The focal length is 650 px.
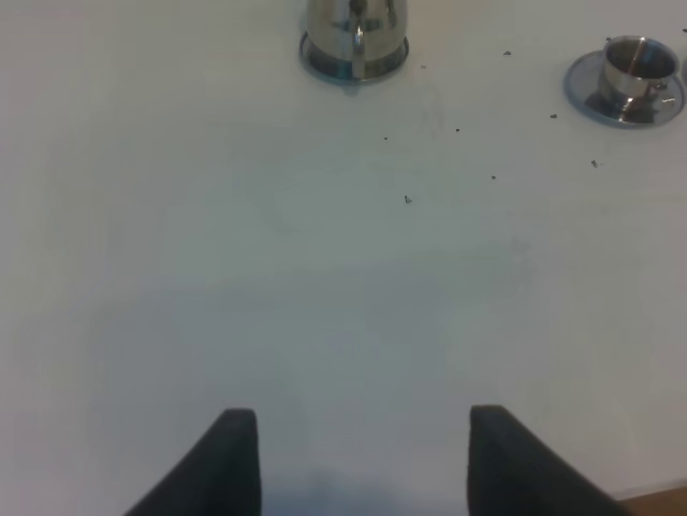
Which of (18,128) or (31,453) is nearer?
(31,453)

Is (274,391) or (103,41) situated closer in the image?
(274,391)

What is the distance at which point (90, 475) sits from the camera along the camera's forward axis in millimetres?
341

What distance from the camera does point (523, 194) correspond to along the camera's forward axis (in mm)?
460

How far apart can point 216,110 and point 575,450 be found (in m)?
0.343

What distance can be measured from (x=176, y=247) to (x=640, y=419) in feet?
0.977

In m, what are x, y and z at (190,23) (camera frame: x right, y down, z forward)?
(-0.135, -0.202, 0.555)

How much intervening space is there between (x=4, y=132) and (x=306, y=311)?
0.874ft

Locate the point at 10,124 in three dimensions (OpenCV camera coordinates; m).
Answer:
(-0.249, -0.101, 0.482)

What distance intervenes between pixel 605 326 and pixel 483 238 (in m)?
0.094

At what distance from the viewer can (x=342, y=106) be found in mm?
504

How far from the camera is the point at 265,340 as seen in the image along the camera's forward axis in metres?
0.389

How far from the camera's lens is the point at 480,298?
410mm

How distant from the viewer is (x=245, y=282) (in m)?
0.412

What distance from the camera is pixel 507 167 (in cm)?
47.5

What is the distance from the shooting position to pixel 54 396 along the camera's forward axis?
36.5 cm

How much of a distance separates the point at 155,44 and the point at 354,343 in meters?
0.315

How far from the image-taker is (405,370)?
38.1 cm

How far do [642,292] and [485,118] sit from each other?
6.90 inches

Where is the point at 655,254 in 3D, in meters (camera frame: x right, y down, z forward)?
(0.202, -0.006, 0.434)
